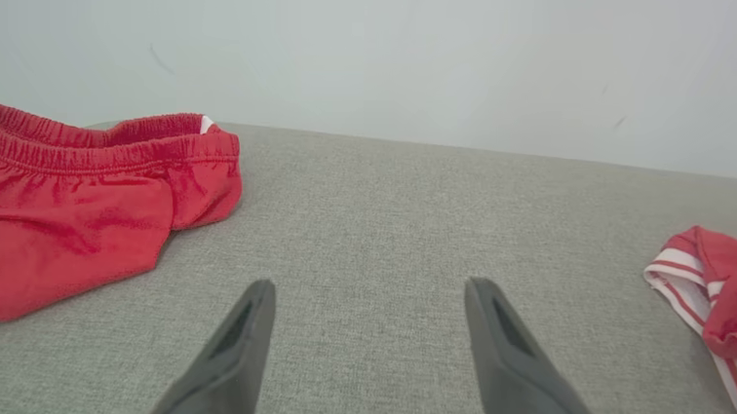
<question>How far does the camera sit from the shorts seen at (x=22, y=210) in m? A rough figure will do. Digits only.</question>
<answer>0.25</answer>
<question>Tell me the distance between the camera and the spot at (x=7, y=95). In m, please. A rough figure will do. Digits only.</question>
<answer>0.66</answer>
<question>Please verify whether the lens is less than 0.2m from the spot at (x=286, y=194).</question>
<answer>no</answer>
